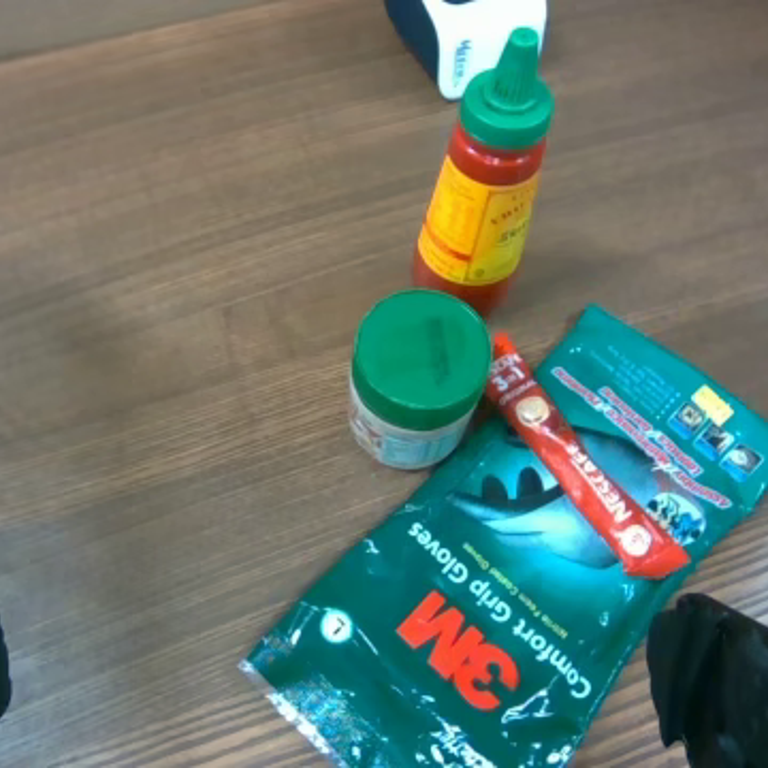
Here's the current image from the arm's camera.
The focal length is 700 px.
<question>Quick check: width of the green lid located at (419, 361)?
A: 3.3cm
B: 6.4cm</question>
<answer>B</answer>
